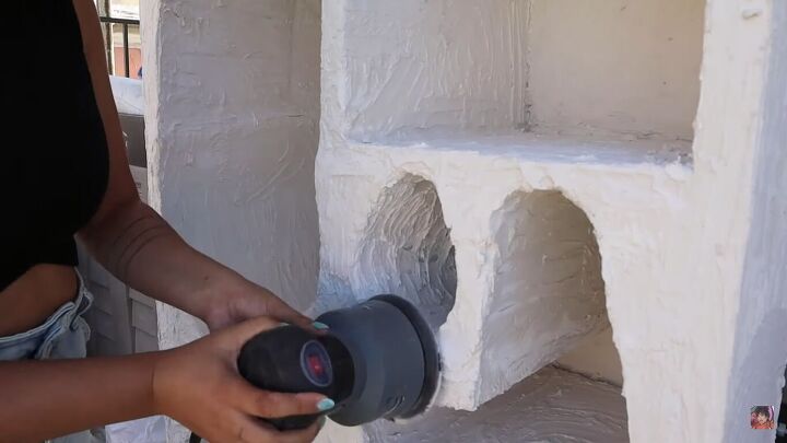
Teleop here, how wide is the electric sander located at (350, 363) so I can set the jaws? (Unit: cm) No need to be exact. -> The width of the electric sander located at (350, 363) is 10 centimeters.
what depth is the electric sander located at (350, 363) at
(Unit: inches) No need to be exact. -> The range from the camera to the electric sander located at (350, 363) is 38 inches.
